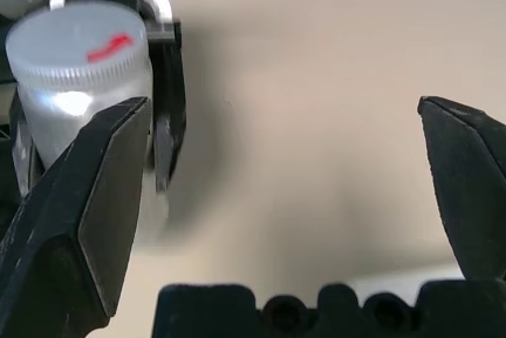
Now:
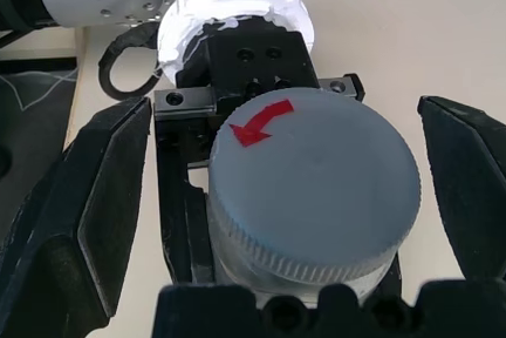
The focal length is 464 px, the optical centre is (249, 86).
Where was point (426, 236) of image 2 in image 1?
[330, 173]
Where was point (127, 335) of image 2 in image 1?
hidden
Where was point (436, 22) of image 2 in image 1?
[356, 11]
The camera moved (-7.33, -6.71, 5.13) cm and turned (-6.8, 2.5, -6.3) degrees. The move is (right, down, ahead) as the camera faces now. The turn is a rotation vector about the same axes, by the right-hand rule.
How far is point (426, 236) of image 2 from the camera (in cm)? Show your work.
Match in image 1: (330, 173)
Lens distortion: small
Without the rotation = (330, 173) rotated by (6.8, -2.5, 6.3) degrees = (301, 124)
Shift in x = 301 - 426 = -125 px
Pixels from centre = 301 - 249 = 52 px
Depth = (focal length * move right - pixels from centre * move ahead) / shift = (464 * (-7.33) - 52 * 5.13) / (-125) = (-3401.12 - 266.76) / (-125) = -3667.88 / (-125) = 29.3 cm
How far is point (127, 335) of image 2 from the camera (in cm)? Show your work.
Match in image 1: hidden, so can't triangulate
Estimated depth ~ 24.5 cm
